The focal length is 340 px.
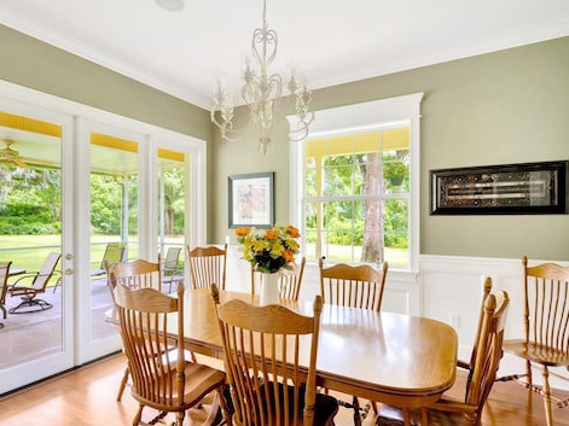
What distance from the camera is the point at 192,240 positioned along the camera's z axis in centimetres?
433

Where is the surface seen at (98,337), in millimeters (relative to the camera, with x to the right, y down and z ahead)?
(-1789, 1202, 3260)

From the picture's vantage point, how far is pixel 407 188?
3387mm

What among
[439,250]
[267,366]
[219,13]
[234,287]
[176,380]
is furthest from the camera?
[234,287]

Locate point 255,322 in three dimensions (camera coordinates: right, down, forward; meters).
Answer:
(-0.11, 0.43, 1.31)

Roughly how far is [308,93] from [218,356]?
5.49 feet

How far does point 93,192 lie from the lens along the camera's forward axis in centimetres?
321

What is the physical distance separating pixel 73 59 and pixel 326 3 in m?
2.21

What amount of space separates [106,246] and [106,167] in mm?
773

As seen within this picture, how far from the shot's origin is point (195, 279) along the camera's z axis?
3.23 meters

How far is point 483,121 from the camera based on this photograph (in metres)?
3.00

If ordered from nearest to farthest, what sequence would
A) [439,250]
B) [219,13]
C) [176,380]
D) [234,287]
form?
[176,380], [219,13], [439,250], [234,287]

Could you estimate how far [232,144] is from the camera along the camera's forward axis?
175 inches

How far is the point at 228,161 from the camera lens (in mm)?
4451

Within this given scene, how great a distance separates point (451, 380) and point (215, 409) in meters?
1.45

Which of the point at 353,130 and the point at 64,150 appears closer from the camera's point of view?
the point at 64,150

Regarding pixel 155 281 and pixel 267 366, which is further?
pixel 155 281

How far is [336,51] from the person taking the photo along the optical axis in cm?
315

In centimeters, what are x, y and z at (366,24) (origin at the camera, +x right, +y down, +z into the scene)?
(64, -147, 272)

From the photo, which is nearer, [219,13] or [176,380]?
[176,380]

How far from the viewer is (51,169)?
2.94 m

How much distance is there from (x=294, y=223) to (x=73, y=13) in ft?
8.77

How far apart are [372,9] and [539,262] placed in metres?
2.37
